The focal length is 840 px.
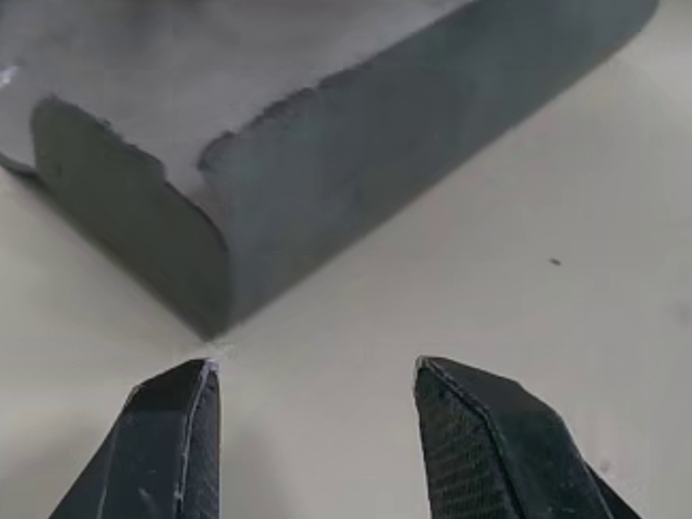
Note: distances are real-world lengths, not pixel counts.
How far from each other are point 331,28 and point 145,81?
2.08 inches

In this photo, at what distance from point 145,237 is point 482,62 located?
0.08 meters

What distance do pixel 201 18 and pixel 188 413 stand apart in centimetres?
15.3

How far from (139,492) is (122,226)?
8.7 cm

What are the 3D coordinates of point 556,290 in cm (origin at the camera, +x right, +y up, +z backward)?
(4.0, -0.6, -16.8)

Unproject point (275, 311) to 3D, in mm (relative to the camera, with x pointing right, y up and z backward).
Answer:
(-13, -10, -153)

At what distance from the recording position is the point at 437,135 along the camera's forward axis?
0.17 m

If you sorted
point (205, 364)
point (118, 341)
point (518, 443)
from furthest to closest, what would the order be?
point (118, 341)
point (205, 364)
point (518, 443)

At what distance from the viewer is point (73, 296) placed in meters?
0.15

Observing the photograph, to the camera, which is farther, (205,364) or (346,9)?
(346,9)

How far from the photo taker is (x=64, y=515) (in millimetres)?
69

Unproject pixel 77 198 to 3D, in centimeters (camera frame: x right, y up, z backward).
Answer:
(-5.1, 1.2, -15.5)

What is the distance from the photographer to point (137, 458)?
0.245 feet

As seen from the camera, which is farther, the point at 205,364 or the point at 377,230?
the point at 377,230

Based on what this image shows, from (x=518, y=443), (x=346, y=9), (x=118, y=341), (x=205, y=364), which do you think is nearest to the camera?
(x=518, y=443)

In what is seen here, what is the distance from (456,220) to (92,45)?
95mm

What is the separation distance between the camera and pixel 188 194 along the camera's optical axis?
0.13 m

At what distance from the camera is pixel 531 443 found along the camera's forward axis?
0.253 ft

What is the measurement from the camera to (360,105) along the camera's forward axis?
6.08 inches

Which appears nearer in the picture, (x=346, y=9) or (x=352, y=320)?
(x=352, y=320)

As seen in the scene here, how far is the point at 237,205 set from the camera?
133 millimetres

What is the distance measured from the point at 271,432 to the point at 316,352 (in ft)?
0.07

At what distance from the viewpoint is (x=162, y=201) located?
13.6 cm
